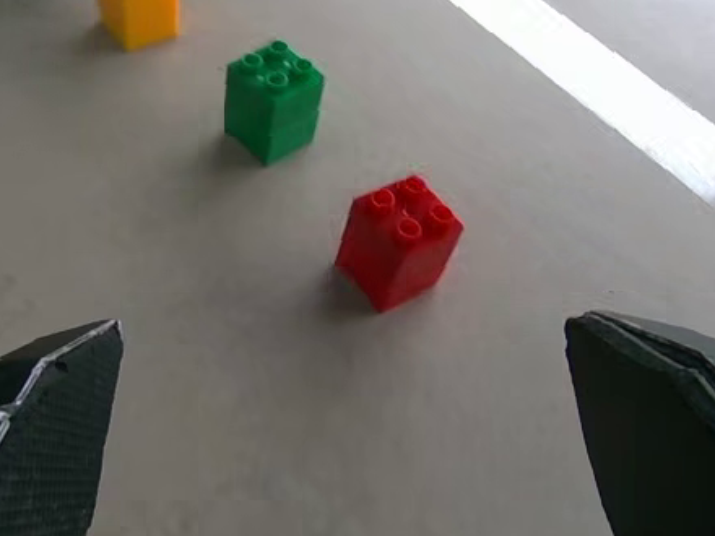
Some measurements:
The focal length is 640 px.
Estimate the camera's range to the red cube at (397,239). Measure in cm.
22.5 cm
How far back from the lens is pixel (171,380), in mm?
212 mm
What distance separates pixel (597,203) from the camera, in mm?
308 mm
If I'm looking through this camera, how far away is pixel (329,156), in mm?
295 mm
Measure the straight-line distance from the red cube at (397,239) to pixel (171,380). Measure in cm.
9.1 cm
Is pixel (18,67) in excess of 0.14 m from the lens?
yes
